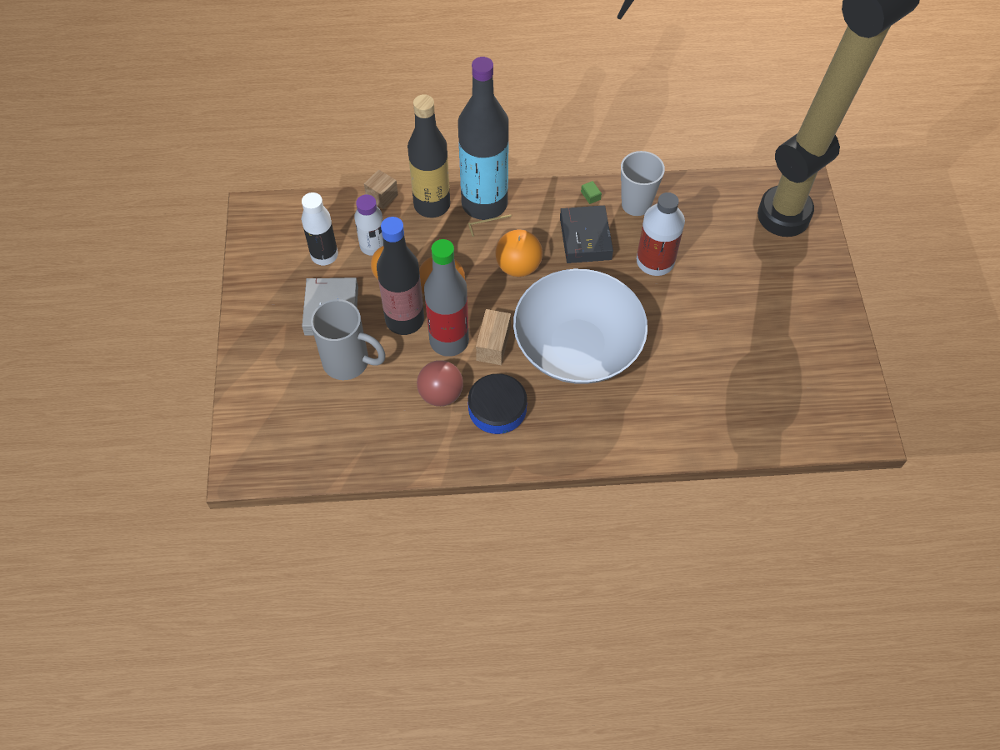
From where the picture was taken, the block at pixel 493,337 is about 5.2 ft away.
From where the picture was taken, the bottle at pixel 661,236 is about 5.3 ft away.
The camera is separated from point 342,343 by 5.0 ft.
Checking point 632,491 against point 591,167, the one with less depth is point 632,491.
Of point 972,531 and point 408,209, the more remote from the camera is point 972,531.
